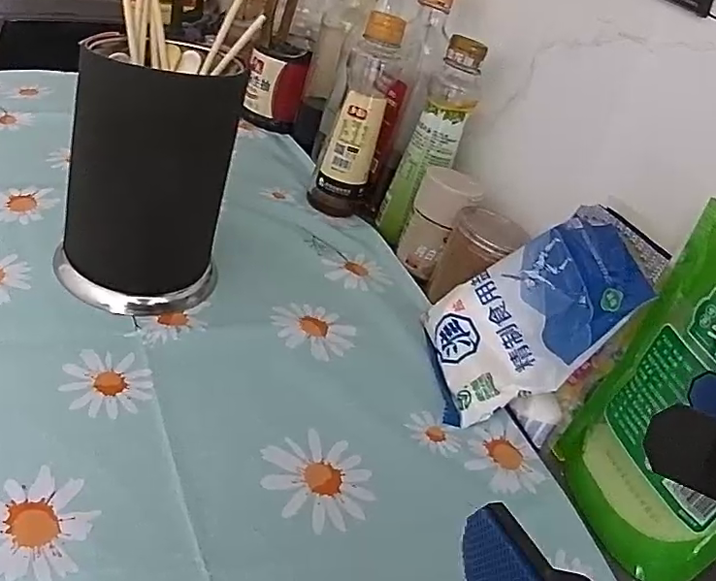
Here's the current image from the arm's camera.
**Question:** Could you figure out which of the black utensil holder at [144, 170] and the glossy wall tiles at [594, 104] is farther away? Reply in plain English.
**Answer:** The glossy wall tiles is farther.

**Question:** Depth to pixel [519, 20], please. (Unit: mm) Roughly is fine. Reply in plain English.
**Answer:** Looks like 493 mm.

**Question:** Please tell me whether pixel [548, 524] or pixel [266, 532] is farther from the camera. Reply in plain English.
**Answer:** Looks like pixel [548, 524].

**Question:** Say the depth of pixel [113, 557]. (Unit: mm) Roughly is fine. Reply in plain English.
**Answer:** That's 237 mm.

